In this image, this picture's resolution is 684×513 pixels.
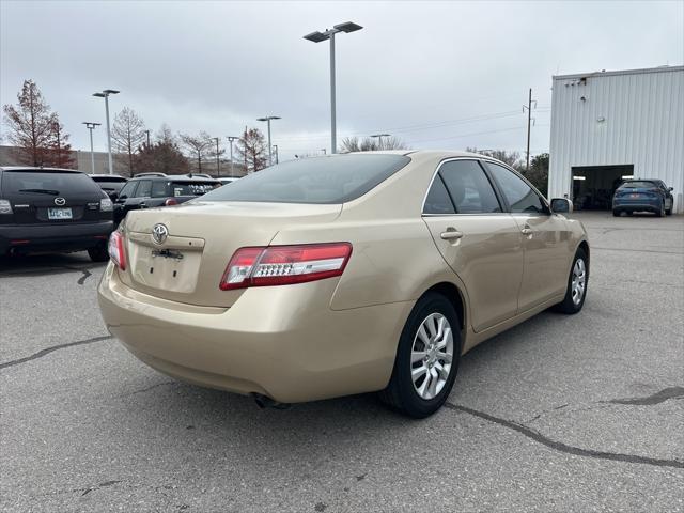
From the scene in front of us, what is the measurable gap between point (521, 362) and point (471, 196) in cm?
131

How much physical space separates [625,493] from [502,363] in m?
1.65

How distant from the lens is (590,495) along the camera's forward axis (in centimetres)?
235

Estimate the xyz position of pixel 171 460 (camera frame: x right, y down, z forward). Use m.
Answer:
(-0.84, 1.00, 2.67)

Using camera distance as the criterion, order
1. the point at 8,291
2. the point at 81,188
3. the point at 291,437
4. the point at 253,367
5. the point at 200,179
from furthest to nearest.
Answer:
the point at 200,179 → the point at 81,188 → the point at 8,291 → the point at 291,437 → the point at 253,367

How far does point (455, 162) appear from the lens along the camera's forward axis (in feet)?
12.3

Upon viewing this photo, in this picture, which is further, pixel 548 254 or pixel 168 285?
pixel 548 254

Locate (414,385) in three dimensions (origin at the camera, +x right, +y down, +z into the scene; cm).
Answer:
(39, 70, 294)

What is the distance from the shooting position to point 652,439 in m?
2.84

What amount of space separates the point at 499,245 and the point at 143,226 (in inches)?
89.4

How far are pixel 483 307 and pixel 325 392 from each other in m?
1.43

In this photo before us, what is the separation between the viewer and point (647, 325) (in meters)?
5.04

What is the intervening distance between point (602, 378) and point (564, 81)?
2570 cm

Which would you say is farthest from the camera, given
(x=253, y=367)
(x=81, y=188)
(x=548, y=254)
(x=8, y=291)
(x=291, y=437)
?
(x=81, y=188)

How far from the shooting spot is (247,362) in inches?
94.0

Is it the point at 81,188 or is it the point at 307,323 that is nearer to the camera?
the point at 307,323

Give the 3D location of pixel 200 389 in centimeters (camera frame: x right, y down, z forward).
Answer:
(-91, 86, 349)

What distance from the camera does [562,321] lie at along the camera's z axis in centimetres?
519

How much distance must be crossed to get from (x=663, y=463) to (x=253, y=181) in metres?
2.85

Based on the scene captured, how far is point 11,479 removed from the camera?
249 cm

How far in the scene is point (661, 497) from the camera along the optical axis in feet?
7.64

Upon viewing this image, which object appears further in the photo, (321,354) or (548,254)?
(548,254)

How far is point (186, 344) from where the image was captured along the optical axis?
99.9 inches
